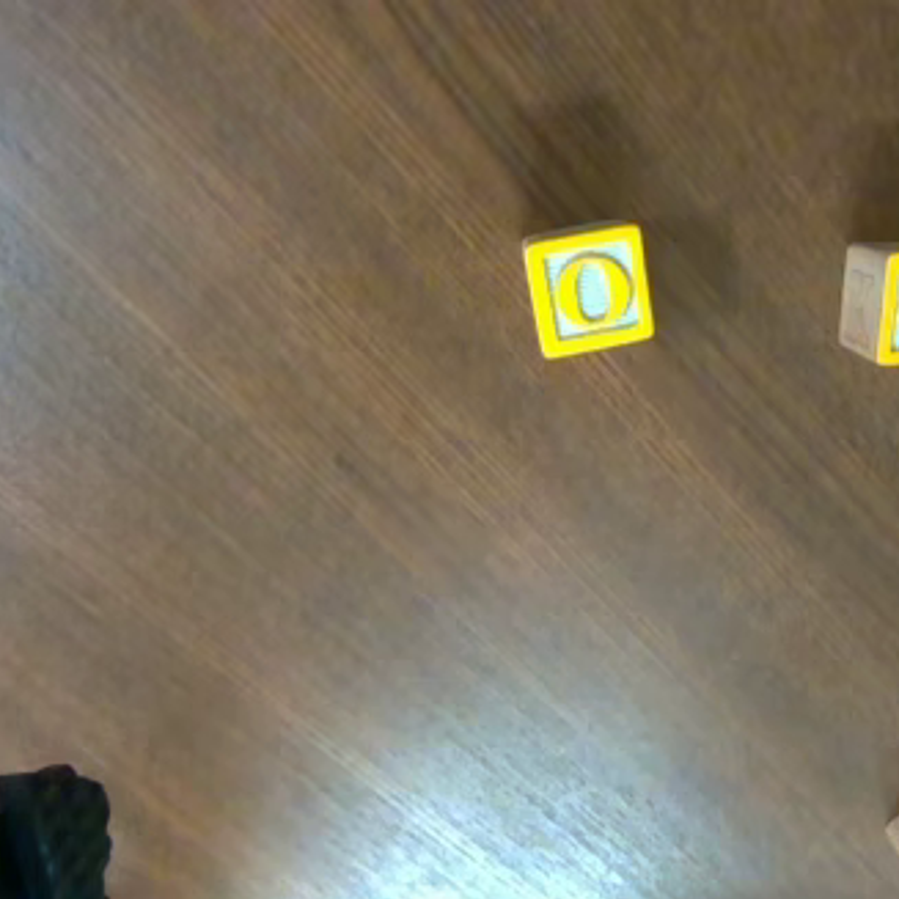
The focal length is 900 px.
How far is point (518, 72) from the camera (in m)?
0.244
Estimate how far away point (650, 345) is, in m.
0.271
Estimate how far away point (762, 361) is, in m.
0.274
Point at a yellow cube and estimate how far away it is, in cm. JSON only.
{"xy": [584, 262], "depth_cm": 23.1}
